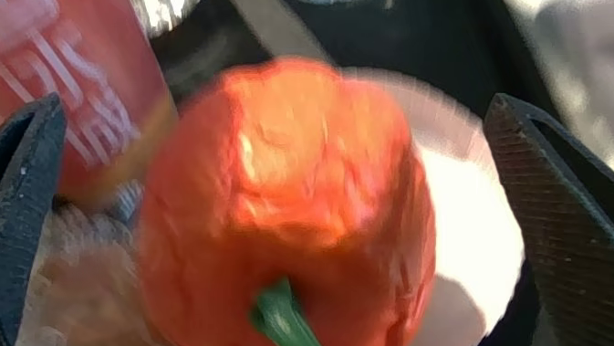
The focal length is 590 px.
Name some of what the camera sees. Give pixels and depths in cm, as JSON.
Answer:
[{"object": "wrapped bun", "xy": [83, 328], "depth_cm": 15.3}, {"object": "black tray", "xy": [447, 26], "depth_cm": 23.7}, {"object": "white paper plate", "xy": [483, 228], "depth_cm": 17.7}]

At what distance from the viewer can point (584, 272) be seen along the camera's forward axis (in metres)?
0.10

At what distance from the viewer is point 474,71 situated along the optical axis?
8.80 inches

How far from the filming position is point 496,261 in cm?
17.1

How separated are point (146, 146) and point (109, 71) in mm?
37

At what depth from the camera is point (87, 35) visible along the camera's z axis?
161mm

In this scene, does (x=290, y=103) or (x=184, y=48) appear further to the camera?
(x=184, y=48)

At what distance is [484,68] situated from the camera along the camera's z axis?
22.3cm

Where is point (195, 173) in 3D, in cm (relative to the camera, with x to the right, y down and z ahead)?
(-2.5, 0.0, 13.1)

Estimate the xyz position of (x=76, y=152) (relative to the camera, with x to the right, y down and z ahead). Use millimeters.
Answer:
(-77, -6, 188)

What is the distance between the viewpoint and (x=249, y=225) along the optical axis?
0.12 metres

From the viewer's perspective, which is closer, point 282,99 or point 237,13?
point 282,99

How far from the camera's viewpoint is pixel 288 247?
0.399ft

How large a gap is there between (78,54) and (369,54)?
120 mm

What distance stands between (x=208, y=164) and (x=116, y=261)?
53 millimetres

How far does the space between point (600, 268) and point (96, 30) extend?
13.7 cm

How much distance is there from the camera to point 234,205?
4.83 inches
